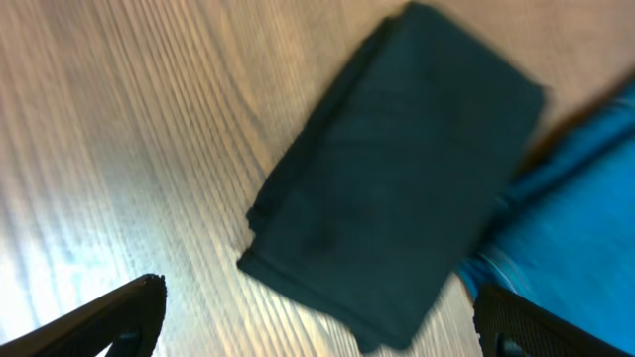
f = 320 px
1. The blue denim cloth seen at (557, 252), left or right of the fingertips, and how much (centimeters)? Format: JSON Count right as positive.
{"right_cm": 17.0}
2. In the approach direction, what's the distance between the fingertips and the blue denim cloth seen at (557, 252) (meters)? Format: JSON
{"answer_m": 0.111}
